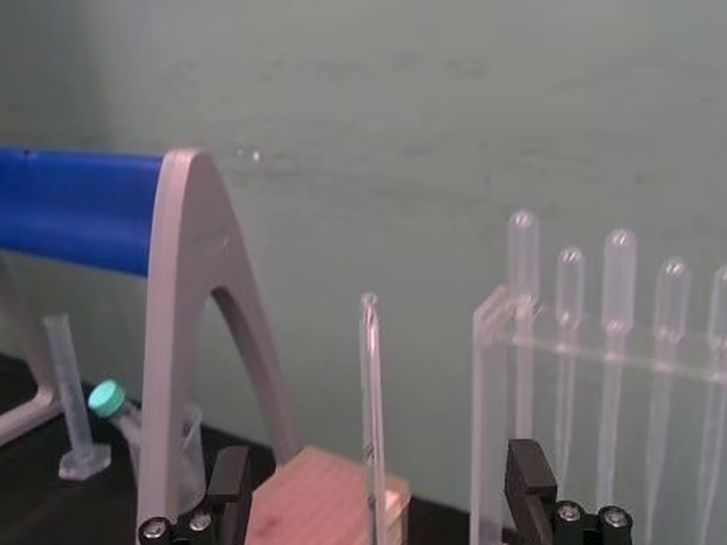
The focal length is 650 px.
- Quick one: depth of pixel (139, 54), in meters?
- 0.847 meters
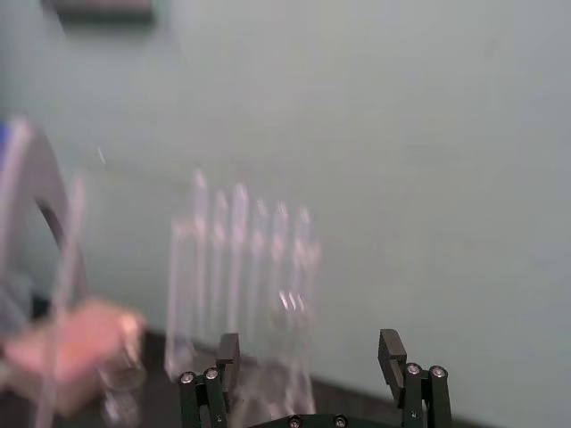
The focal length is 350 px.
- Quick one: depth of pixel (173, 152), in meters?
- 0.734 meters
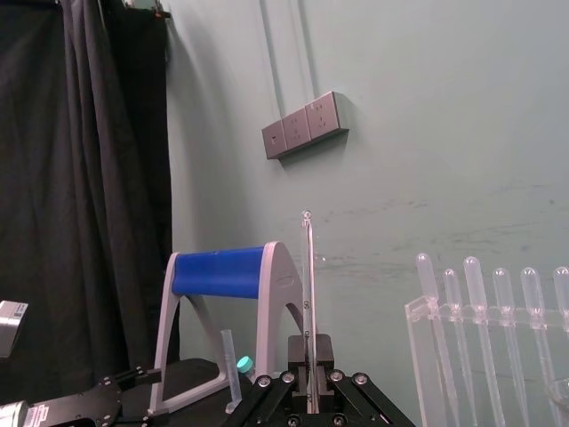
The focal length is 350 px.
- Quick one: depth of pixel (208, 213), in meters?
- 1.293 meters
